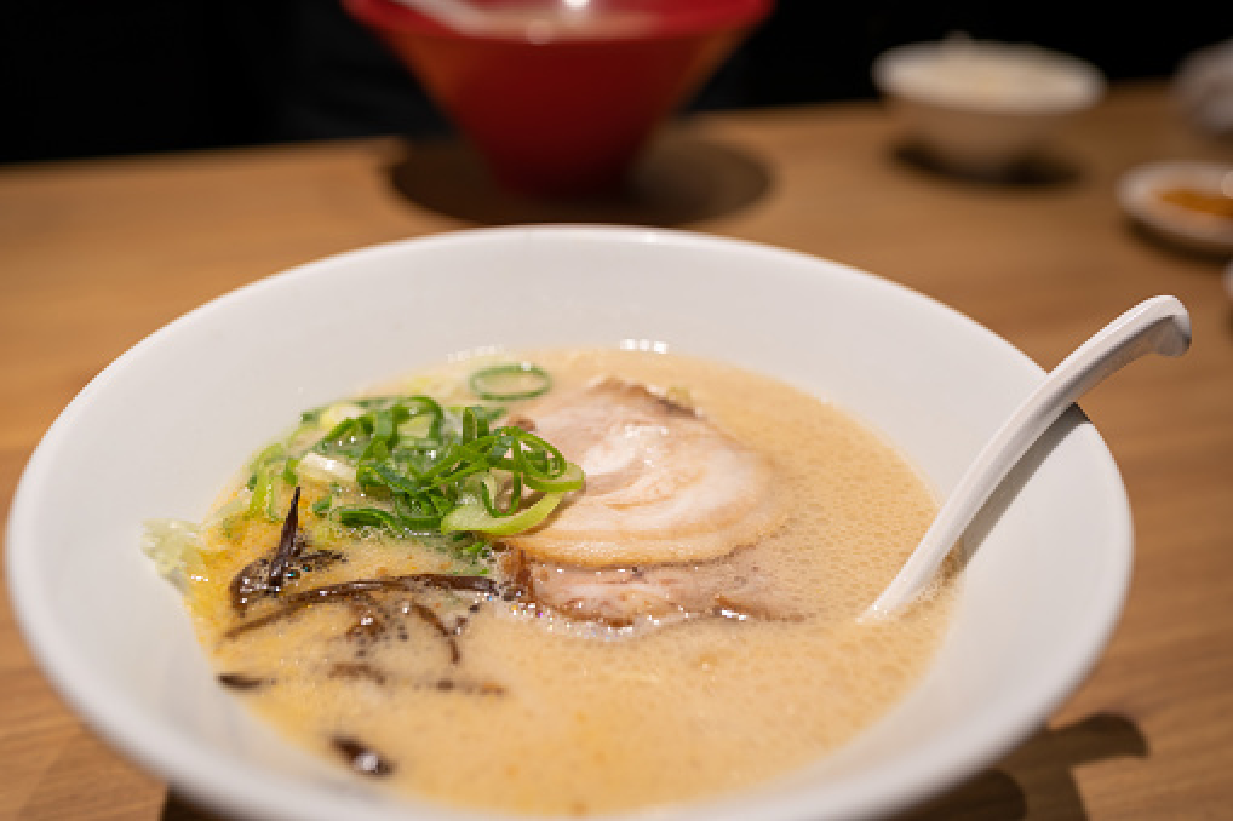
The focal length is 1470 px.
What distance is the spot at pixel 61,42 from the camera at in centimeters?
76.4 centimetres
What distance is the sliced pork chashu near 647,483 from the camera at in centimeters?
33.2 centimetres
What distance is the white ceramic spoon near 1030,425 from the camera at in centimeters?
29.2 centimetres
What distance is the small white dish near 984,100 from the camera at in centimeters?
59.3 centimetres
What distance is the spot at pixel 645,492 from the camera at in centimeters?
32.9 centimetres
What distance is the spot at pixel 781,529 from the camera at in centimeters?
32.6 centimetres
Say whether the spot at pixel 425,303 is located less than 25 centimetres from the camera that shot this.
no
